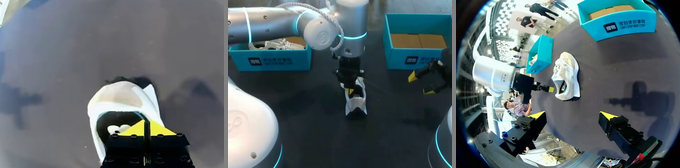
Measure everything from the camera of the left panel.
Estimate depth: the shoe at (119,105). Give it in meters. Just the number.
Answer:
0.118
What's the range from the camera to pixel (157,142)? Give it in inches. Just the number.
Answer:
3.3
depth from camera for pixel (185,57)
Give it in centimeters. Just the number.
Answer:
20.6
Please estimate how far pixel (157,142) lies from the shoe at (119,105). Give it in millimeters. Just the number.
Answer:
46
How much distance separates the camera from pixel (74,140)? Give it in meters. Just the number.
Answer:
0.258
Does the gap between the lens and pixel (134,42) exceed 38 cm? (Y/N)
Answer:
N
